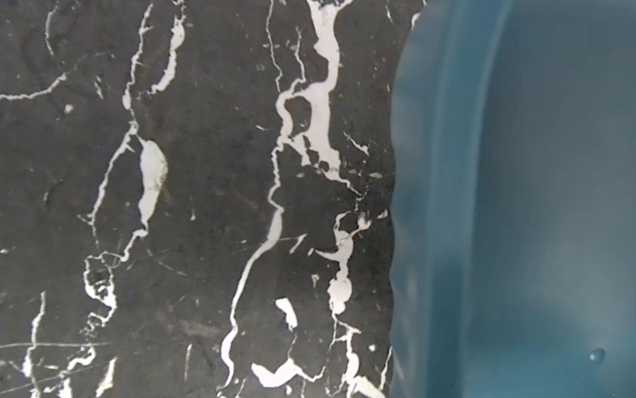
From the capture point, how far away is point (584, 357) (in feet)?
0.480

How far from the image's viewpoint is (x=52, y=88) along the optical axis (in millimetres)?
188

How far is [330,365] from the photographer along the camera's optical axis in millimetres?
176

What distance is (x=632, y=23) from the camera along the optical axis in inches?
4.84

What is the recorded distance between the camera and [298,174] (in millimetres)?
182

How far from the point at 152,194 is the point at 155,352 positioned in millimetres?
50

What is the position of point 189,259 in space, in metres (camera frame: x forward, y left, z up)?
(0.181, 0.041, -0.020)

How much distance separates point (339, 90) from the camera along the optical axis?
0.184 metres

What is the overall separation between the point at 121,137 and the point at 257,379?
9.1 cm

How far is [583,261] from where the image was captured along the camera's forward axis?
0.141 m

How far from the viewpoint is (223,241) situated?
181 mm

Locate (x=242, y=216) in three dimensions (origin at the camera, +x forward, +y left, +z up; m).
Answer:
(0.182, 0.024, -0.006)

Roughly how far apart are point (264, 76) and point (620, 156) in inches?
5.00

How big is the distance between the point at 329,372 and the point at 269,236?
5.1cm

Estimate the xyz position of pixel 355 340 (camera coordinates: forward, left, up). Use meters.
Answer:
(0.176, -0.015, -0.049)

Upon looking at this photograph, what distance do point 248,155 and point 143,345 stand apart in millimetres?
70

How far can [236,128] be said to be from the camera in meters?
0.184
